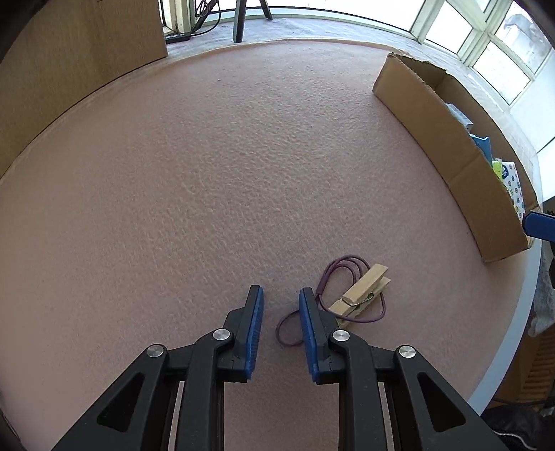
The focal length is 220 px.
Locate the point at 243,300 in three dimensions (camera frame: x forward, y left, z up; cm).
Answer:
(12.6, 2.1, -4.5)

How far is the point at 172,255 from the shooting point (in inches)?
5.15

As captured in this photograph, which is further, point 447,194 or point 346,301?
point 447,194

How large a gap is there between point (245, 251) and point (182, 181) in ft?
0.238

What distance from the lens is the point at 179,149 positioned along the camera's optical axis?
16.3cm

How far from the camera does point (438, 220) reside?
0.542 ft

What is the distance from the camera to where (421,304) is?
0.134 meters

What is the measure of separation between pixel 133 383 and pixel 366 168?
0.669ft

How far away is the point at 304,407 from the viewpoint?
0.102 m

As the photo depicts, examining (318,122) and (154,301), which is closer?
(154,301)

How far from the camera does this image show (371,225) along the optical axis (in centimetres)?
15.4

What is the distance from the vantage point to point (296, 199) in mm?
155

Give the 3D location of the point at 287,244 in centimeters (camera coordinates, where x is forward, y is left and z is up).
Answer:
(14.2, -0.6, -1.2)

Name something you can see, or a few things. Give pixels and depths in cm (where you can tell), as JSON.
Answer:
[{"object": "wooden clothespin", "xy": [362, 295], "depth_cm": 12.2}, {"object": "pink mat", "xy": [208, 170], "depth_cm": 15.7}, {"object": "purple hair tie", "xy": [320, 288]}]

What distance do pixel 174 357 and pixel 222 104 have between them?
0.686ft

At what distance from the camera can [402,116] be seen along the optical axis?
0.202m

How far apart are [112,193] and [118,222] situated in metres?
0.029

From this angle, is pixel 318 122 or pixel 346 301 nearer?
pixel 346 301
